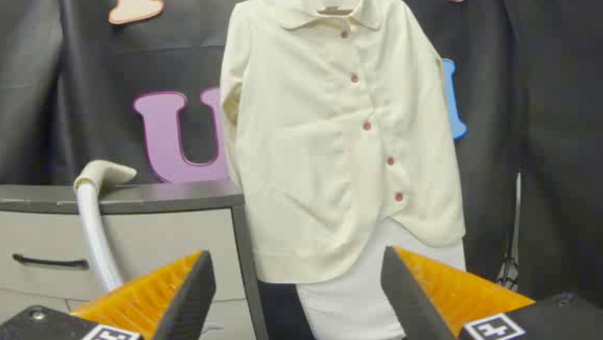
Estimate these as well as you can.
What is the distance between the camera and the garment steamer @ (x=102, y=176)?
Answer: Approximately 393 mm.
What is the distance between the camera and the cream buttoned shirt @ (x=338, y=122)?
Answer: Approximately 569 mm.
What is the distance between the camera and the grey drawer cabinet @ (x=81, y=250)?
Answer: Approximately 352 mm.
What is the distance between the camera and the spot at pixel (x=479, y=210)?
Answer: Approximately 1162 mm.
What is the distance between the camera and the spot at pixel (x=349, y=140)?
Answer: Approximately 572 mm.
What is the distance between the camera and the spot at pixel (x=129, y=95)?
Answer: Approximately 854 mm.
